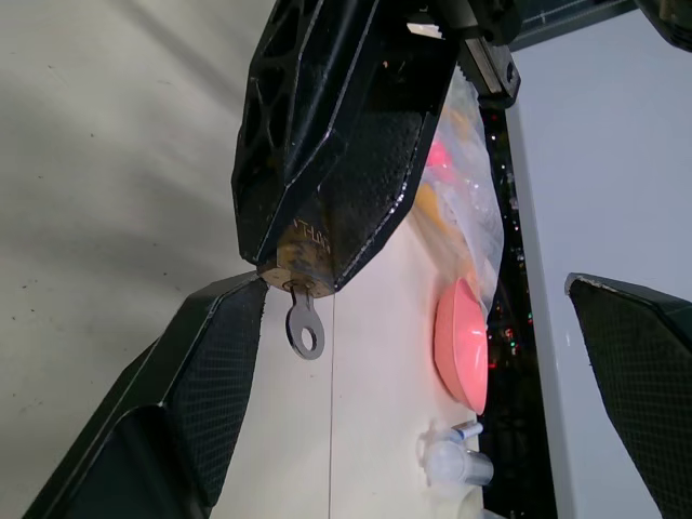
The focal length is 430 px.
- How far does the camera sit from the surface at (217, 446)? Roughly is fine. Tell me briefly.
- 0.07 m, roughly.
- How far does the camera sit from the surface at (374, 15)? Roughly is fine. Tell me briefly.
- 0.08 m, roughly.
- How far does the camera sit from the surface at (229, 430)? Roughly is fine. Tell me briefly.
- 0.07 m, roughly.
